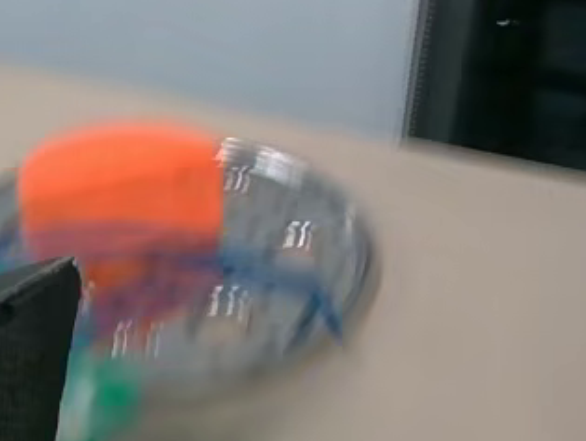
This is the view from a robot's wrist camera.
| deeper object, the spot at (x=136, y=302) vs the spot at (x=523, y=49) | spot at (x=523, y=49) |
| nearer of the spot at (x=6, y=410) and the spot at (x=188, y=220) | spot at (x=6, y=410) |
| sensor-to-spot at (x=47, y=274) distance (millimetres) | 89 |
